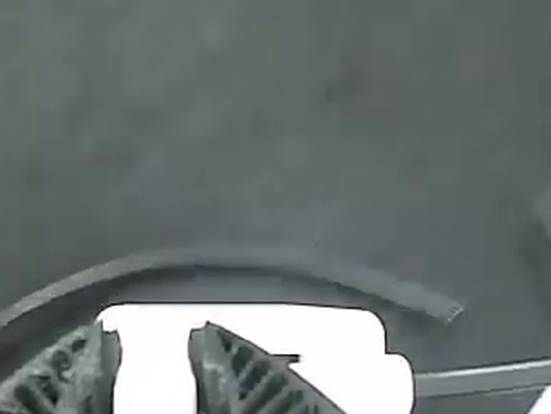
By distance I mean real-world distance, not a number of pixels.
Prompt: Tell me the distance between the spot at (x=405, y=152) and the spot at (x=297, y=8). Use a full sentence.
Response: A straight line from the spot at (x=405, y=152) to the spot at (x=297, y=8) would be 5.8 cm long.

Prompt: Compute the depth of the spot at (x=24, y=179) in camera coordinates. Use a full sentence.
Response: The camera is separated from the spot at (x=24, y=179) by 22.9 cm.

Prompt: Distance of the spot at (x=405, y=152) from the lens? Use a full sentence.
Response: The spot at (x=405, y=152) lies at roughly 25.2 cm from the camera.

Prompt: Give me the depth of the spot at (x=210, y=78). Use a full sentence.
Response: Along the camera's viewing axis, the spot at (x=210, y=78) is 25.1 cm out.

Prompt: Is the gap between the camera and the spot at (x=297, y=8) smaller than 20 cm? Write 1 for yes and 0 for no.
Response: 0

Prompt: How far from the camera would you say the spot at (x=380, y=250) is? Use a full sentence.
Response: Judging by eye, the spot at (x=380, y=250) is 23.9 cm from the camera.

